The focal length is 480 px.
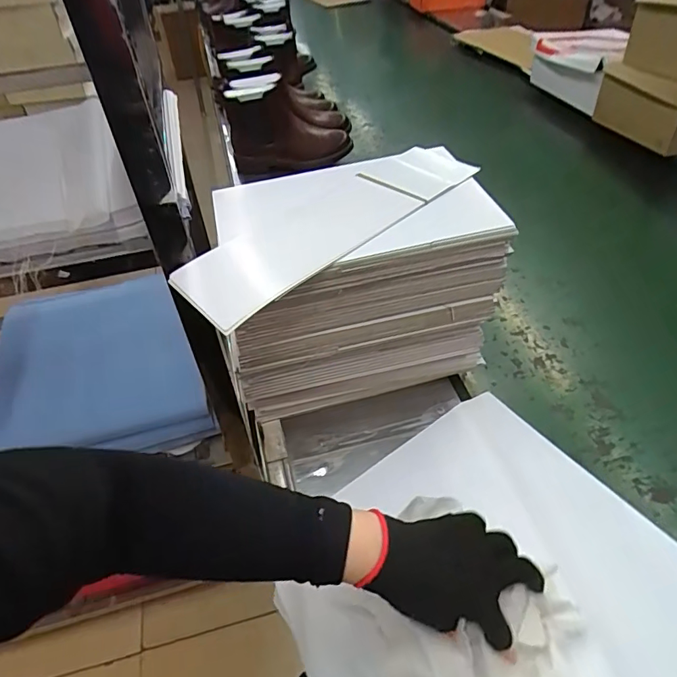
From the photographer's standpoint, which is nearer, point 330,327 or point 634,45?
point 330,327

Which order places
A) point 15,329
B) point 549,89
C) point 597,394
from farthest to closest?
point 549,89
point 15,329
point 597,394

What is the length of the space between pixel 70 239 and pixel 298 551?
0.42 meters

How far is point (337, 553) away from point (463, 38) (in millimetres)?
1999

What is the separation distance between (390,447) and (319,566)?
0.808 ft

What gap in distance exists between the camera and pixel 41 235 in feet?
1.75

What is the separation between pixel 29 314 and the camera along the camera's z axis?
988mm

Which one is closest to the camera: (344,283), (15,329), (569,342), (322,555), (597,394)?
(322,555)

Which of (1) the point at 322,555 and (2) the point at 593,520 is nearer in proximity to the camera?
(1) the point at 322,555

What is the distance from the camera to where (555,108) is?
4.486 feet

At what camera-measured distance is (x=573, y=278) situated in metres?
0.86

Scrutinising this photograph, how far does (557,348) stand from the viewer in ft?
2.39

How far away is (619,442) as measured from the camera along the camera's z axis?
0.61 metres

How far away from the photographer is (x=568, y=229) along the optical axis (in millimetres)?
976

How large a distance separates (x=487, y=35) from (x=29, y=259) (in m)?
2.04

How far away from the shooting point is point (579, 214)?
1.01 m

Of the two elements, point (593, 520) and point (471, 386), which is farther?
point (471, 386)

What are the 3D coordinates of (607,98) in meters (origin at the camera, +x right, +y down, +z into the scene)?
(0.648, -0.577, 1.167)

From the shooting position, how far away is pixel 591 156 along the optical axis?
46.58 inches

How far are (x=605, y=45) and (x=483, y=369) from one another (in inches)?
44.65

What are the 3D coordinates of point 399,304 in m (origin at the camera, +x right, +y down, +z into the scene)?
(0.068, -0.037, 0.533)

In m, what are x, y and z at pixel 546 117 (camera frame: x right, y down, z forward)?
(0.576, -0.613, 1.344)

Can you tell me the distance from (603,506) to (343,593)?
0.31 metres
